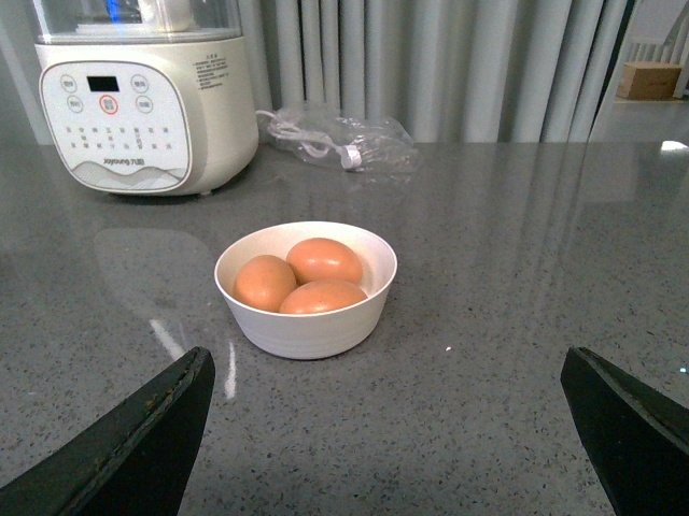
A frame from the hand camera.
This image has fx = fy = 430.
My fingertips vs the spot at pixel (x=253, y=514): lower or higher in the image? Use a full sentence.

In the image, the fingertips appear higher than the spot at pixel (x=253, y=514).

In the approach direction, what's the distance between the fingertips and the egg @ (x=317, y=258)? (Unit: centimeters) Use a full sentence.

The forward offset of the egg @ (x=317, y=258) from the gripper's fingertips along the gripper's pointing direction is 19 centimeters.

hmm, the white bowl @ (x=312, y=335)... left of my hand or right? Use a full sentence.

To reach the white bowl @ (x=312, y=335), the hand has to go left.

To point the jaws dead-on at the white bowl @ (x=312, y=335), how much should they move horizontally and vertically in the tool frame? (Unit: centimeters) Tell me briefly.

It's 3 centimeters to the left and 9 centimeters down.

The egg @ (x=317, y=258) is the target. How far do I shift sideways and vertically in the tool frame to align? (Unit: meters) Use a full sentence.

It's 0.03 meters to the left and 0.08 meters down in the gripper's frame.

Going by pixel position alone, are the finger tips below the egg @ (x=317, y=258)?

Yes.

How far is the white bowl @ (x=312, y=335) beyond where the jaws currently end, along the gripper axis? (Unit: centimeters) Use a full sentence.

Projected onto the approach axis, the distance from the fingertips to the white bowl @ (x=312, y=335) comes to 11 centimeters.

